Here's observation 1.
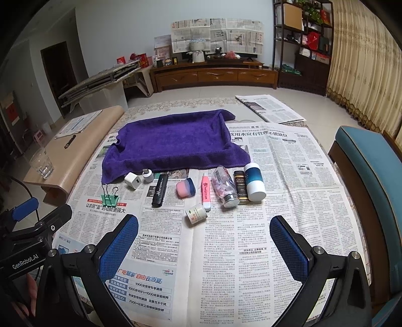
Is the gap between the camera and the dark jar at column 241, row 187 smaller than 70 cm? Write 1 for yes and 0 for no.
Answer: 1
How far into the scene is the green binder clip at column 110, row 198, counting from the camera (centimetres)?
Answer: Close to 31.1 cm.
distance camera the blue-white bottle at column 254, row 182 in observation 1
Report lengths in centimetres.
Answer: Its depth is about 28.4 cm.
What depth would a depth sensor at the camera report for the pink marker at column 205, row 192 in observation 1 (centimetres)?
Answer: 30.4 cm from the camera.
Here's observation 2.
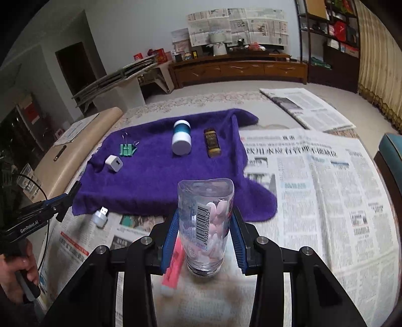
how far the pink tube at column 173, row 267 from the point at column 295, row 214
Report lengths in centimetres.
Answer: ~16.8 cm
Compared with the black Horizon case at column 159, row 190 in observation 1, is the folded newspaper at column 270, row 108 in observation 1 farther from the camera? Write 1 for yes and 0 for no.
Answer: 1
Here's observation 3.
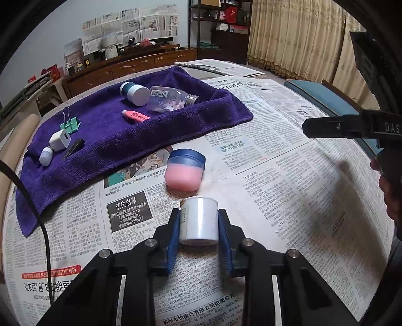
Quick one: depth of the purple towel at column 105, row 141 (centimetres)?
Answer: Looks like 13.6 cm.
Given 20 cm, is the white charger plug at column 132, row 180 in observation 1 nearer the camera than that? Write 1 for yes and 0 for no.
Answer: 0
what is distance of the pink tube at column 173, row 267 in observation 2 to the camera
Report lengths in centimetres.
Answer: About 15.6 cm.
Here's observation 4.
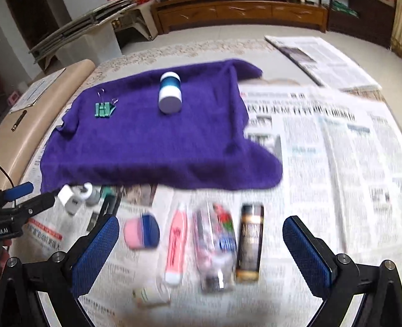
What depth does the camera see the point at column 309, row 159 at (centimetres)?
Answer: Around 21.3 cm.
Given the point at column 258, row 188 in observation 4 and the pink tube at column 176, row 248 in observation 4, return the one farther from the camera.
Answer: It's the point at column 258, row 188 in observation 4.
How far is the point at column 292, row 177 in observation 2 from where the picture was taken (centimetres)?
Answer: I'd say 21.1 cm.
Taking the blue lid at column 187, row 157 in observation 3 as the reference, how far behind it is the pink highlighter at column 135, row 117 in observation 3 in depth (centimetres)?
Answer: 5.5 cm more distance.
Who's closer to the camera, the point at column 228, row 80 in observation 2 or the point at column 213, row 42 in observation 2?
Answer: The point at column 213, row 42 in observation 2 is in front.
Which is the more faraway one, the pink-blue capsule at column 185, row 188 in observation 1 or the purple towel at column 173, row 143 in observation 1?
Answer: The purple towel, it's more distant.
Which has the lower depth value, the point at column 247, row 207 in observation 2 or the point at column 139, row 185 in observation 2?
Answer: It looks like the point at column 247, row 207 in observation 2 is nearer.
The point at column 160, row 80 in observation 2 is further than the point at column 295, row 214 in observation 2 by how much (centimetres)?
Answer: The gap is 162.2 cm.
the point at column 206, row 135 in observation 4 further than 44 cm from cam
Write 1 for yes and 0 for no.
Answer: 0
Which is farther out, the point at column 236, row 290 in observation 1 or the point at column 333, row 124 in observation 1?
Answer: The point at column 333, row 124 in observation 1 is the farther one.
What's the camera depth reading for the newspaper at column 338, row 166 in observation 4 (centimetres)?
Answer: It's 19.8 cm away.
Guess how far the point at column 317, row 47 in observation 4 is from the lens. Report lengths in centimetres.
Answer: 37.1 cm from the camera.
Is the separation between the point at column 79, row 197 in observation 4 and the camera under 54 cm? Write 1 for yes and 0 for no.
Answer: 1
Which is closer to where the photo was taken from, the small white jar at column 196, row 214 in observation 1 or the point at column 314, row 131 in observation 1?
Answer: Should be the small white jar at column 196, row 214 in observation 1.
